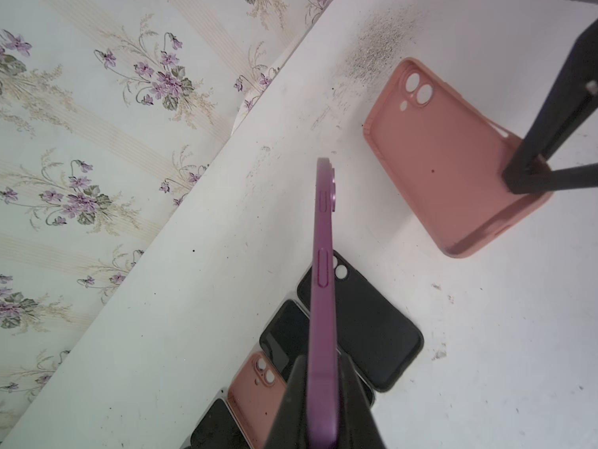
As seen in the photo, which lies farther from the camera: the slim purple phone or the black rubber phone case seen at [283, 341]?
black rubber phone case
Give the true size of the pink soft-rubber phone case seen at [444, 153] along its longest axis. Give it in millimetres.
146
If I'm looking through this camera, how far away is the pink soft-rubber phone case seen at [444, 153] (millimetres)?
200
